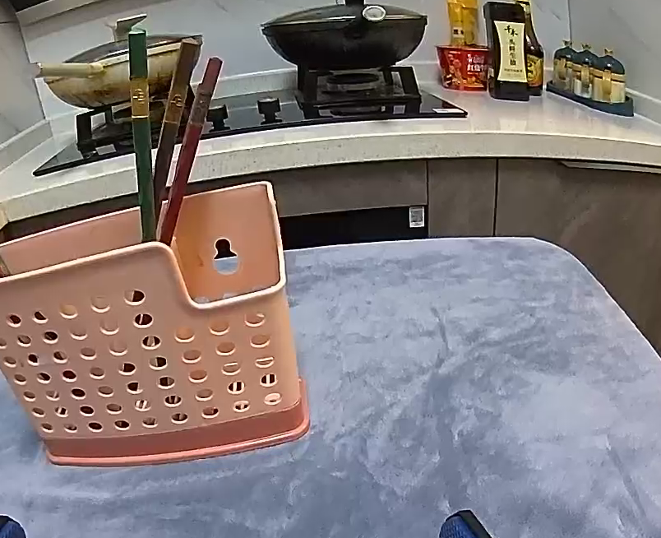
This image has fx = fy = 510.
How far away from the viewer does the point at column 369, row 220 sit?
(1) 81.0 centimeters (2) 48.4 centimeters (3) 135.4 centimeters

(1)

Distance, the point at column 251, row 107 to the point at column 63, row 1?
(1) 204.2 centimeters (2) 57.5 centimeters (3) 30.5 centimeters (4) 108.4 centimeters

(2)

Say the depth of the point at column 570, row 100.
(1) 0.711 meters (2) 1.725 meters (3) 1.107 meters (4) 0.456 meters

(3)

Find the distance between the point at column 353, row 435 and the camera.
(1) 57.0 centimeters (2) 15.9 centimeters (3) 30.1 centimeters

(3)

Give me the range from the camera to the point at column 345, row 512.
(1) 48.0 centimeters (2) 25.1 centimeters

(2)

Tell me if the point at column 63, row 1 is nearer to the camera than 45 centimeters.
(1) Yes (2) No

(2)

